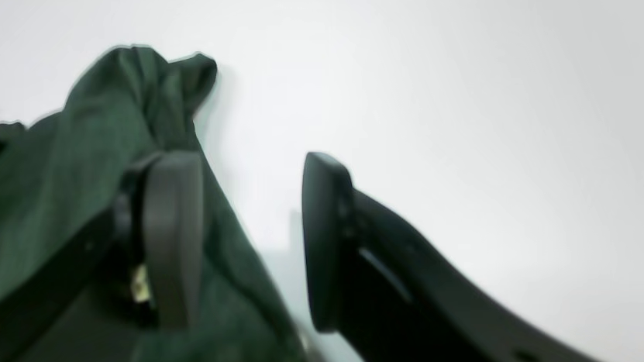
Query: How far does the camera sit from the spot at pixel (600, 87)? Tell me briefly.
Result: The camera sees the spot at pixel (600, 87) at a depth of 8.3in.
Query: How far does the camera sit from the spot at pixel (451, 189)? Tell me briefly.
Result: The camera sees the spot at pixel (451, 189) at a depth of 8.3in.
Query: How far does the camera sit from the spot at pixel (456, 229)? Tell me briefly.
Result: The camera sees the spot at pixel (456, 229) at a depth of 8.1in.
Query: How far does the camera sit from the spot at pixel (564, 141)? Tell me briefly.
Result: The camera sees the spot at pixel (564, 141) at a depth of 8.2in.
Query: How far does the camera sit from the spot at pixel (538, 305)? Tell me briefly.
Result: The camera sees the spot at pixel (538, 305) at a depth of 7.6in.
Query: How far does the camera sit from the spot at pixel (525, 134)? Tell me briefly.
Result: The camera sees the spot at pixel (525, 134) at a depth of 8.3in.
